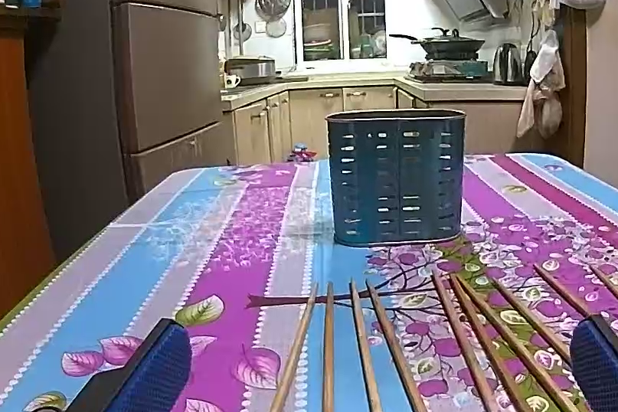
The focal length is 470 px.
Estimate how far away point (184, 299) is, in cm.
40.0
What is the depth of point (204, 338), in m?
0.342
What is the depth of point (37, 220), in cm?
88.3
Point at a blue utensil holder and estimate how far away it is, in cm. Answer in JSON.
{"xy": [394, 163], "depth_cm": 49.3}
